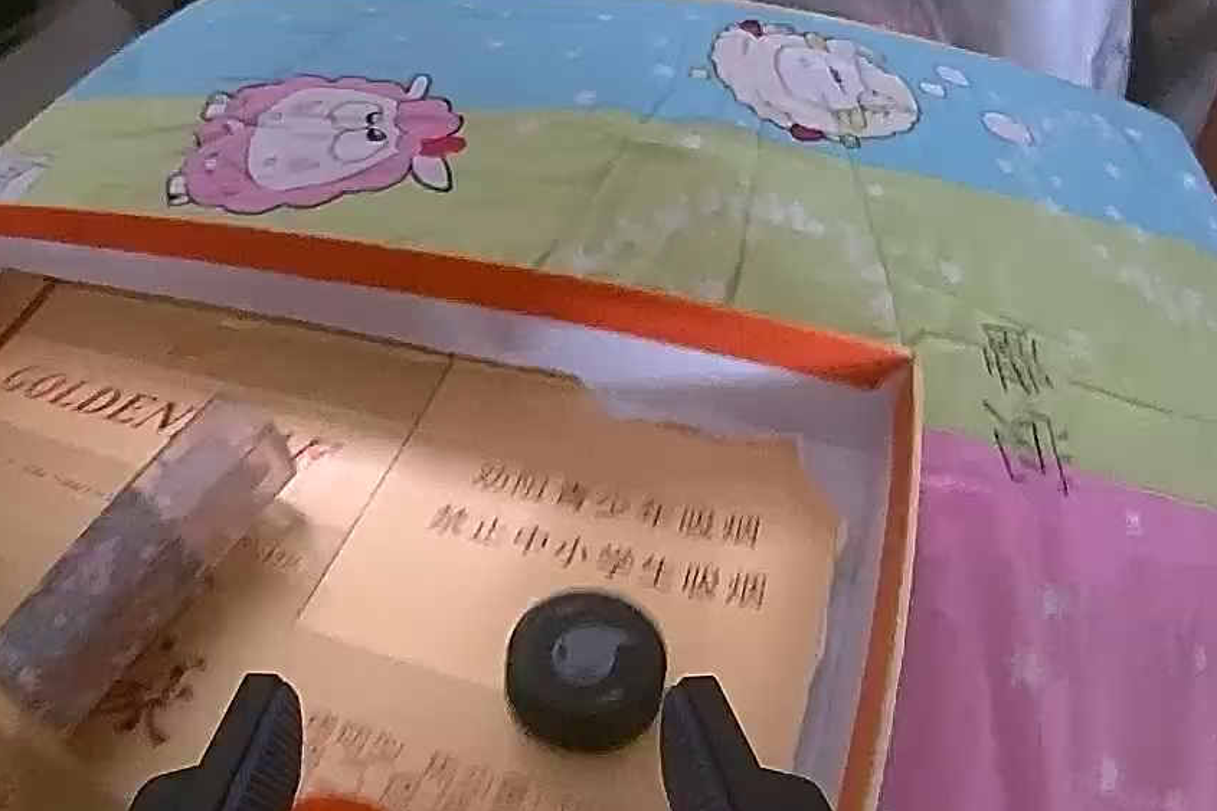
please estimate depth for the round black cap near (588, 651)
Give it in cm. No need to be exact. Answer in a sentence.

The distance from the camera to the round black cap near (588, 651) is 16 cm.

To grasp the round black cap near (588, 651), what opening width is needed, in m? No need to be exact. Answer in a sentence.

From the image, the width of the round black cap near (588, 651) is estimated at 0.03 m.

